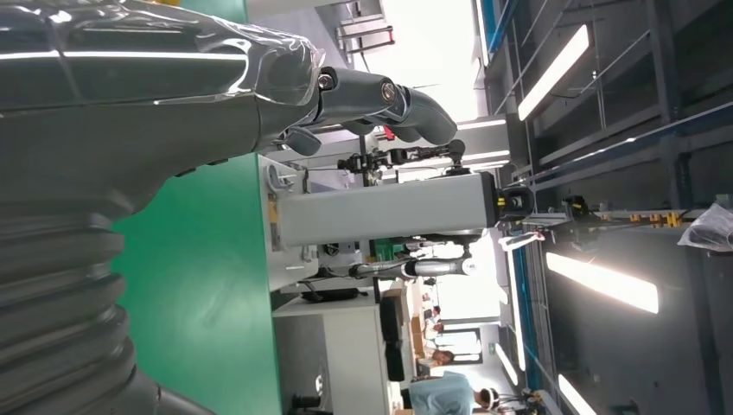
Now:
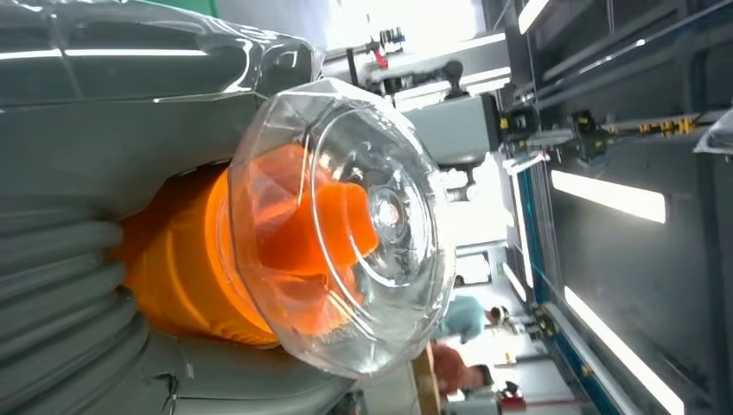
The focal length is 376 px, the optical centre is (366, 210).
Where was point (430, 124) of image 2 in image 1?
[430, 195]
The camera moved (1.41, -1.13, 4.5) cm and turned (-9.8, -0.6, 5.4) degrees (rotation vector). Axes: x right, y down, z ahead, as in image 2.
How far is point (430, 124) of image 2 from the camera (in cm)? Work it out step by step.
Match in image 1: (430, 195)
Lens distortion: small
Without the rotation = (430, 195) rotated by (9.8, 0.6, -5.4) degrees = (431, 123)
Shift in x = 431 - 430 = 1 px, too small to triangulate
Depth: about 143.3 cm
